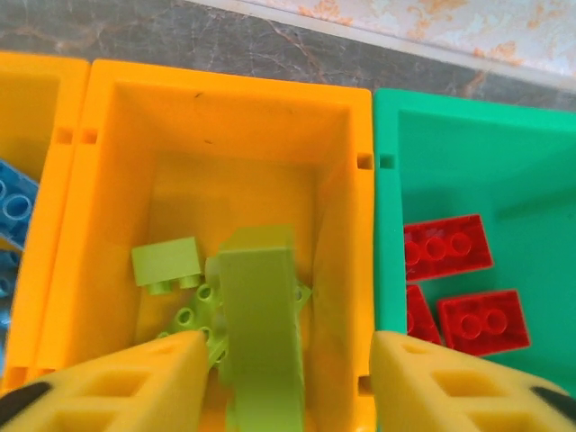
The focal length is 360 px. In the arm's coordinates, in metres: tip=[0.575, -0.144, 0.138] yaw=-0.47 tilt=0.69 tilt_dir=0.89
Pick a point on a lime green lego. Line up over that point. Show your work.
Lime green lego: pixel (171, 261)
Spot straight below the gripper: (281, 342)
Offset right in the picture: about -0.045 m
Offset up in the picture: about 0.031 m
Picture right, in the arm's axes = (cos(yaw), sin(yaw)) = (cos(-0.47), sin(-0.47)) = (0.892, -0.453)
Picture up, in the arm's axes = (-sin(yaw), cos(yaw)) = (0.453, 0.892)
Move = offset right * picture right + offset up * picture up = -0.045 * (0.892, -0.453) + 0.031 * (0.453, 0.892) = (-0.026, 0.048) m
Target = tip + move = (0.575, -0.144) + (-0.026, 0.048) = (0.549, -0.096) m
Distance to move = sqrt((-0.026)^2 + 0.048^2) = 0.055 m
Already lined up (within 0.02 m)? 0.055 >= 0.02, so no
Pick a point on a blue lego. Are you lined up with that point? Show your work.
Blue lego: pixel (19, 189)
Spot straight below the gripper: (281, 342)
Offset right in the picture: about -0.125 m
Offset up in the picture: about 0.069 m
Picture right, in the arm's axes = (cos(yaw), sin(yaw)) = (cos(-0.47), sin(-0.47)) = (0.892, -0.453)
Picture up, in the arm's axes = (-sin(yaw), cos(yaw)) = (0.453, 0.892)
Move = offset right * picture right + offset up * picture up = -0.125 * (0.892, -0.453) + 0.069 * (0.453, 0.892) = (-0.080, 0.118) m
Target = tip + move = (0.575, -0.144) + (-0.080, 0.118) = (0.495, -0.026) m
Distance to move = sqrt((-0.080)^2 + 0.118^2) = 0.143 m
Lined up (within 0.02 m)? 0.143 >= 0.02, so no
